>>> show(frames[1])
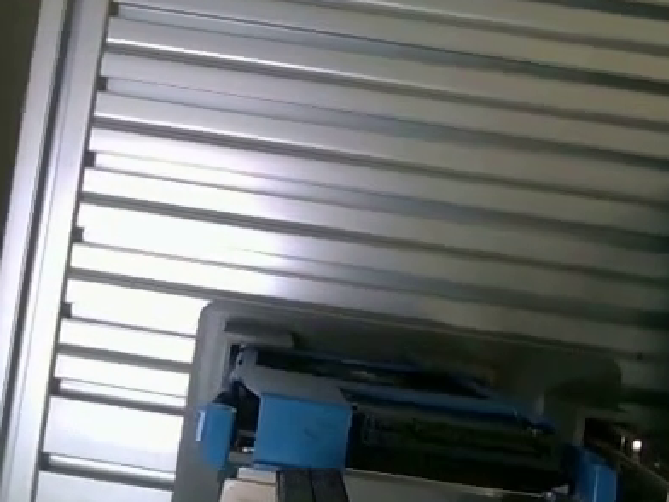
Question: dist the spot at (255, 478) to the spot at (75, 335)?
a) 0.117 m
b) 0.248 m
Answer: a)

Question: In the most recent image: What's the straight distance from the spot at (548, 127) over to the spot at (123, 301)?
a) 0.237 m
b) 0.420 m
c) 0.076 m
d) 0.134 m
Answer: a)

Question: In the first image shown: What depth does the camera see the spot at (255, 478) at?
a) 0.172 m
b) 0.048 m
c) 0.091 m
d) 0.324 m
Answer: d)

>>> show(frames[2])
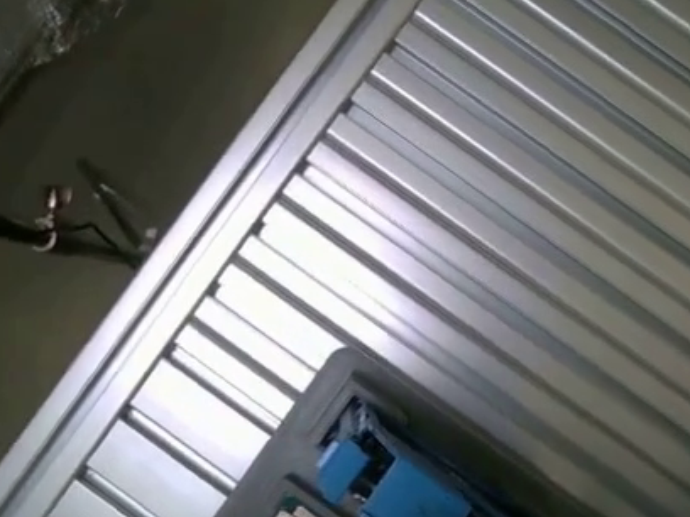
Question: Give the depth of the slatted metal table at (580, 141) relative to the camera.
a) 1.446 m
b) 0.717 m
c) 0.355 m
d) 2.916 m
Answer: c)

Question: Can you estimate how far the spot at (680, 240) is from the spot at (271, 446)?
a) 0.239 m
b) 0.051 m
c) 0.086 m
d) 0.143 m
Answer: a)

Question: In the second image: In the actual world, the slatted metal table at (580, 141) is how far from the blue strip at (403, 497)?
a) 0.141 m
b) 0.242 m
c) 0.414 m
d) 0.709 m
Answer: b)

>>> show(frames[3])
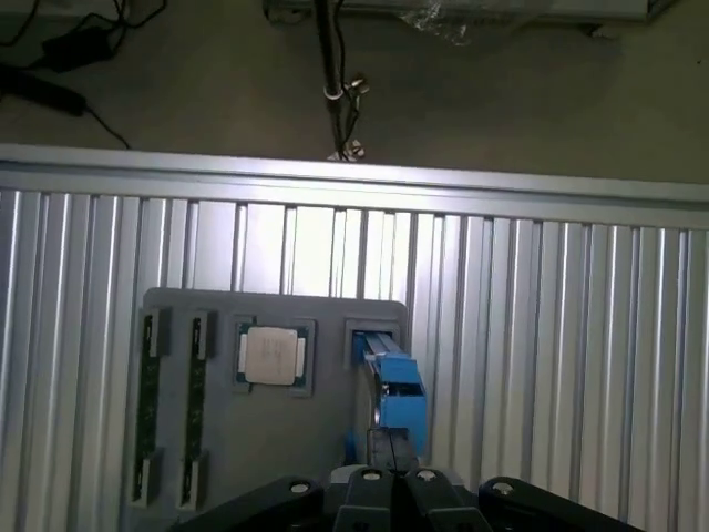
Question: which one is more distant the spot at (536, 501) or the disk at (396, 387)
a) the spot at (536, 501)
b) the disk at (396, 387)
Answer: b)

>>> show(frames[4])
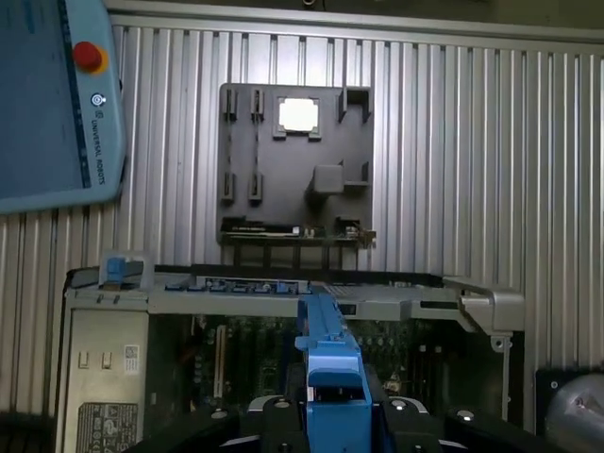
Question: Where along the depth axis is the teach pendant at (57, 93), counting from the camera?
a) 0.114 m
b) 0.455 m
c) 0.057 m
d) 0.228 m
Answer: b)

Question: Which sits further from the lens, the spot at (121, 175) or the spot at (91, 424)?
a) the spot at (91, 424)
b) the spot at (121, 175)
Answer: b)

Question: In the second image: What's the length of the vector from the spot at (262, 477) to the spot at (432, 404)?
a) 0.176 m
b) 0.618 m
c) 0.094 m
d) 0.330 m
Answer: c)

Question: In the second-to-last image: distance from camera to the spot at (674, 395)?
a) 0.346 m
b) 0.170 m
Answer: a)

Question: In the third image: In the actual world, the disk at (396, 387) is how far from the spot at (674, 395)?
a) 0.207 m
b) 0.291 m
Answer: b)

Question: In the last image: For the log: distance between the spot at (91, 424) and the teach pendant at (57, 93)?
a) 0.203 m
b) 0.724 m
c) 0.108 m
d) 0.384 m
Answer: d)

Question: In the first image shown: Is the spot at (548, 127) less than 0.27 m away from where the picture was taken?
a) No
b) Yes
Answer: a)

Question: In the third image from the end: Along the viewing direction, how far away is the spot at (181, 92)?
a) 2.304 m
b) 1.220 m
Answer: b)

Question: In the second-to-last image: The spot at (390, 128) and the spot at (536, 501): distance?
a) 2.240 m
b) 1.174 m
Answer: b)

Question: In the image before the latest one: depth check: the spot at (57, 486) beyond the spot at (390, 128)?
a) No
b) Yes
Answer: a)

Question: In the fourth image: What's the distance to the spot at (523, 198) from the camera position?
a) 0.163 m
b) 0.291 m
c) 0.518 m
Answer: c)

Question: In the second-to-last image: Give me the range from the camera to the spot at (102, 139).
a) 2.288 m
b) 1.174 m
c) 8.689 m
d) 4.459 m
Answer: b)

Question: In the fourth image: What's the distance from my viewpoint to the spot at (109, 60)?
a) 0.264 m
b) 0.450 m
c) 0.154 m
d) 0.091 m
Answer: b)

